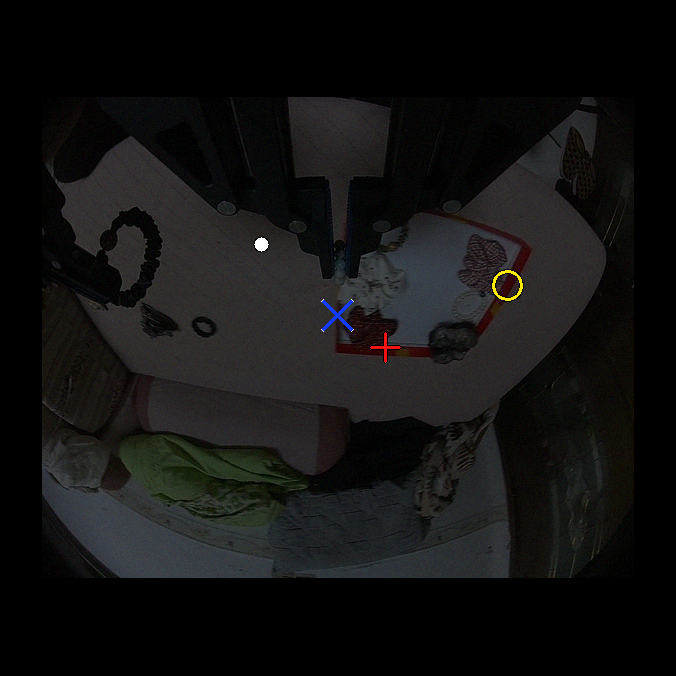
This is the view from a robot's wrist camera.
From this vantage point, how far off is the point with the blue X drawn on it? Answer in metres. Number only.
0.355
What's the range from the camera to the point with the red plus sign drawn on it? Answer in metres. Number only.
0.418
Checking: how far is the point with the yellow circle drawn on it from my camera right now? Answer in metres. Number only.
0.282
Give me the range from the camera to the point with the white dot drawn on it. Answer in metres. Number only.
0.281
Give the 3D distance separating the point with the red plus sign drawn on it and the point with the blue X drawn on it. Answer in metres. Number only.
0.123
